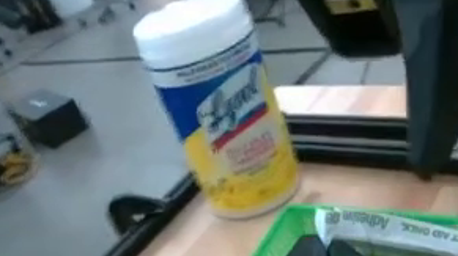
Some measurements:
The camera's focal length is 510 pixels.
For a two-finger grasp, how wide is the bottle near (197, 43)? Measure in centimeters. about 9.7 centimeters
What's the biggest dimension of the bottle near (197, 43)? Measure in centimeters. about 22.1 centimeters
